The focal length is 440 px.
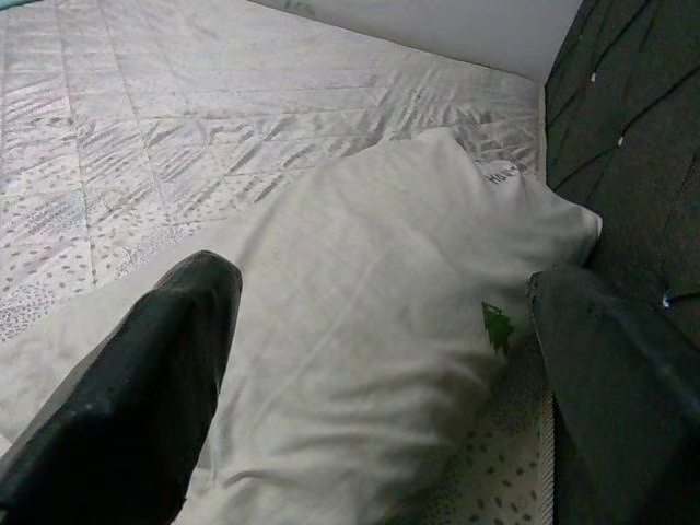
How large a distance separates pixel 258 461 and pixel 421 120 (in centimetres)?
80.1

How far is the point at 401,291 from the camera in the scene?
1.185ft

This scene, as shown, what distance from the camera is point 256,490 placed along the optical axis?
0.26 meters

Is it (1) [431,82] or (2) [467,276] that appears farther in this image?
(1) [431,82]

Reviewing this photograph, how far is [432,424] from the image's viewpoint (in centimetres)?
31.6

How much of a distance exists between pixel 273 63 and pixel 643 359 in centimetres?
108.9

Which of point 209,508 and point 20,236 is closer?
point 209,508

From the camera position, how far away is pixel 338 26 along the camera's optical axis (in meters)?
1.26

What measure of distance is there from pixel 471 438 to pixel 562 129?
2.107 ft

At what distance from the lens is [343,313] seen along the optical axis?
337 mm

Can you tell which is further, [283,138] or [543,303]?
[283,138]

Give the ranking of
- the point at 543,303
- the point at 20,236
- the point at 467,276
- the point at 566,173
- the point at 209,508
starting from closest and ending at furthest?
the point at 543,303 → the point at 209,508 → the point at 467,276 → the point at 20,236 → the point at 566,173

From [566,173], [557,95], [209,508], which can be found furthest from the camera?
[557,95]

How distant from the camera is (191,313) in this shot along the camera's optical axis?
7.2 cm

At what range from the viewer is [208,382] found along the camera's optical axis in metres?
0.08

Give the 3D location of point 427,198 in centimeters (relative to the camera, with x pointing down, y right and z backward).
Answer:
(-6.3, 7.9, -45.7)

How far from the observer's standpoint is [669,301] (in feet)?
1.18

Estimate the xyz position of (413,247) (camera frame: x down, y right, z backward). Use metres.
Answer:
(-0.011, 0.056, -0.394)

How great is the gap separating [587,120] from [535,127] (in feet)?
0.88

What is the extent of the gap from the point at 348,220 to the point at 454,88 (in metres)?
0.79

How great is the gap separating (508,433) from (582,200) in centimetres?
34.9

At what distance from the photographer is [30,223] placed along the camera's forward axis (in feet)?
1.85

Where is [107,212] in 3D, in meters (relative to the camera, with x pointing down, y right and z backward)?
(-0.064, -0.326, -0.598)
